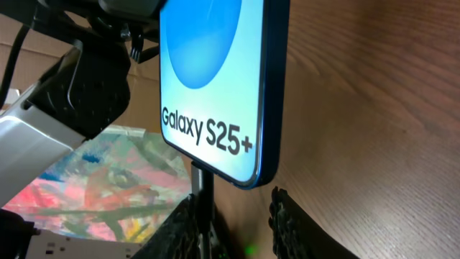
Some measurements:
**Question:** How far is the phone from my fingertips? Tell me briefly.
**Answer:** 67 mm.

